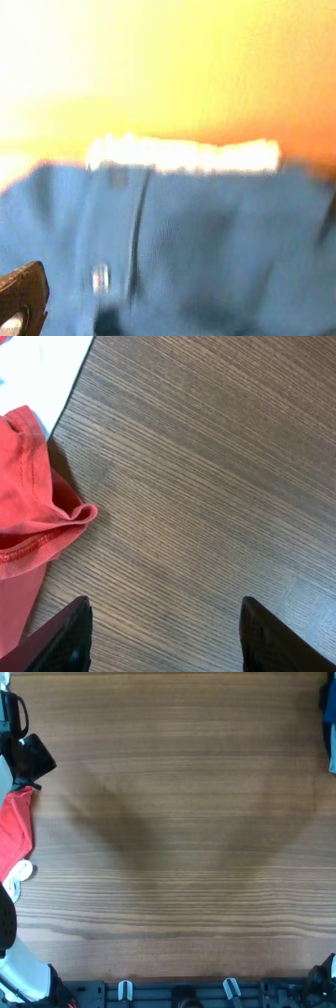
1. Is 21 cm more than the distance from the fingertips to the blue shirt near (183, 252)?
Yep.
